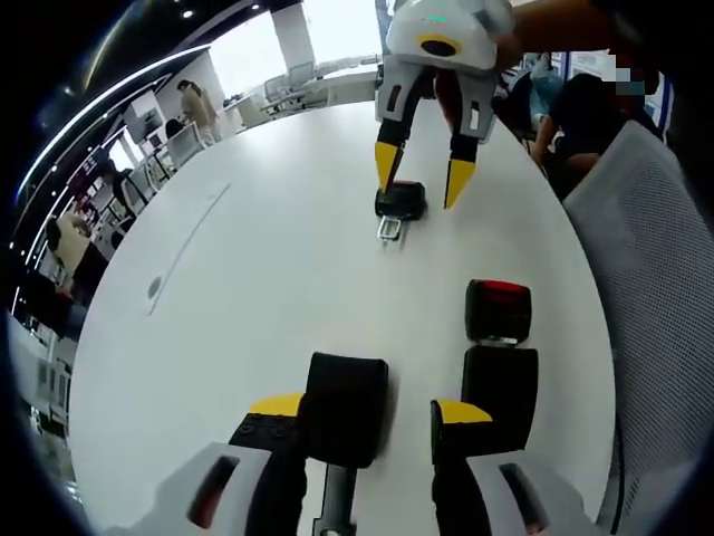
Q: Who's closer to the camera, the spot at pixel 262,114 or the spot at pixel 468,102?
A: the spot at pixel 468,102
Q: Please tell me the depth of the spot at pixel 320,165 as seen from the camera.
A: 35 centimeters
Q: Which is closest to the camera between the spot at pixel 306,284 and the spot at pixel 541,340?
A: the spot at pixel 541,340
Q: Give me the direct distance from the spot at pixel 452,383 to the spot at pixel 262,114.
A: 380 centimeters
Q: Measure the spot at pixel 320,165 to the spot at pixel 430,354, straight line.
A: 33 centimeters
Q: Depth of the spot at pixel 430,354 from the viewer?
A: 17 centimeters
Q: Let me know the depth of the spot at pixel 452,383.
A: 16 centimeters
